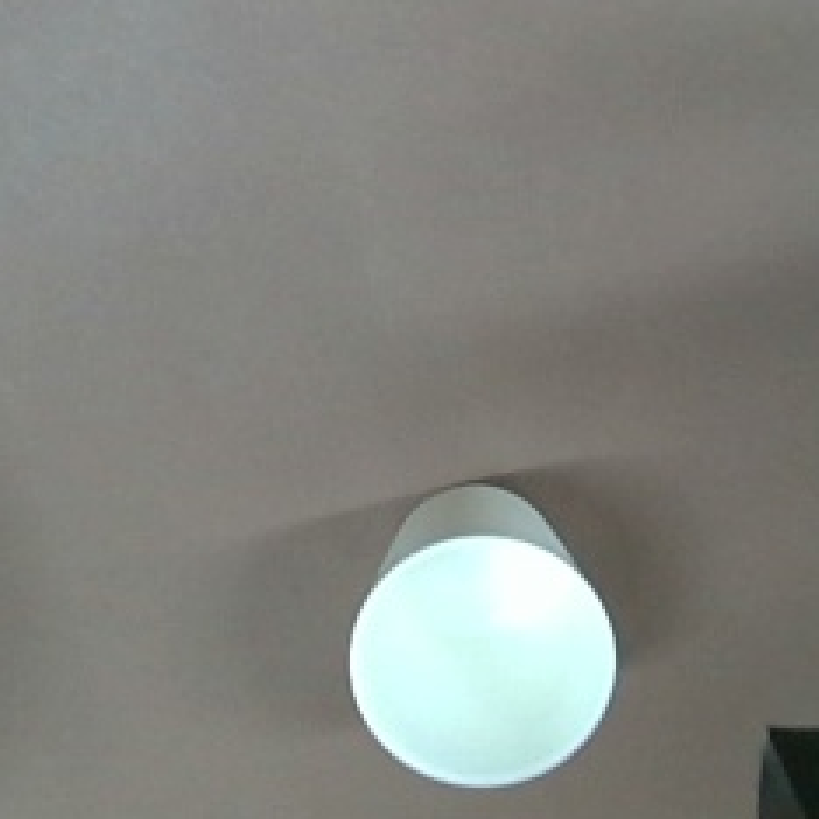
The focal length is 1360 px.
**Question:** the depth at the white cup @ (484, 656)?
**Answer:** 39 cm

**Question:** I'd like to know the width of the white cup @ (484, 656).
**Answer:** 8 cm

